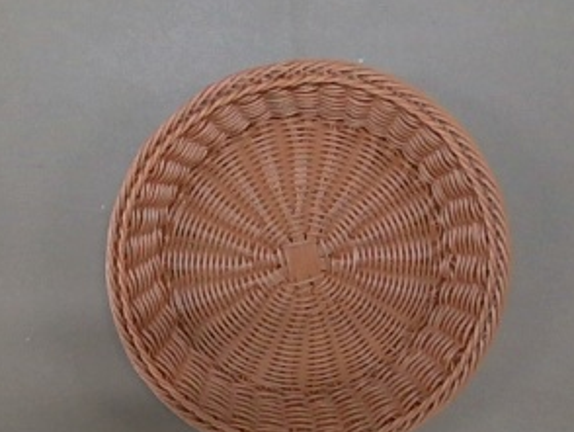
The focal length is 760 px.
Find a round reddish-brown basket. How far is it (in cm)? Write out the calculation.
Position in the image: (309, 231)
Edge pixels: (108, 259), (508, 259)
Size in the image = 508 - 108 = 400 px
True size ~ 28.8 cm
Distance from the camera = focal length * true size / size in the image = 760 * 28.8 / 400 = 54.7 cm
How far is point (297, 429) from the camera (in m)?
0.583
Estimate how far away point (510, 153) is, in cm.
58.9
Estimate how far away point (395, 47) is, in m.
0.576
